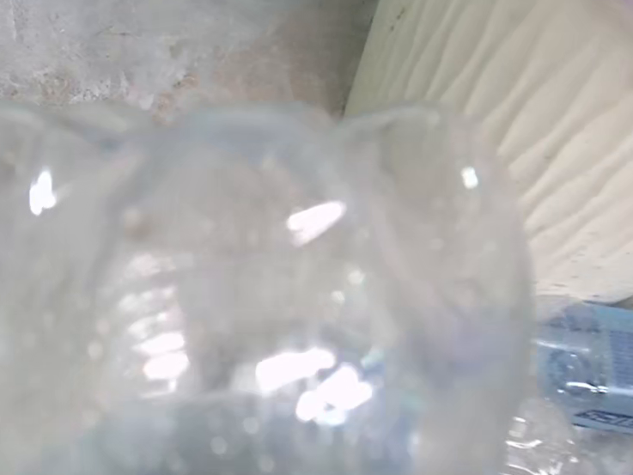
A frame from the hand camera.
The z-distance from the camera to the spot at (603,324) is 13.2 in.
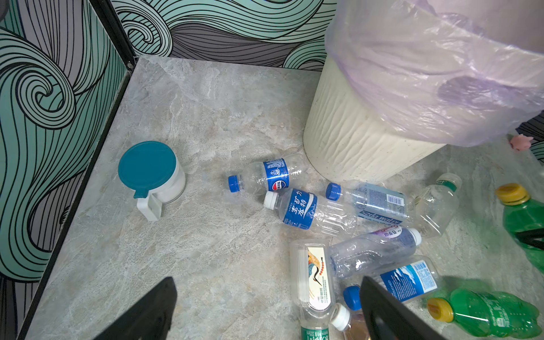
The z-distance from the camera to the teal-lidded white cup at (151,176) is 11.9 in.
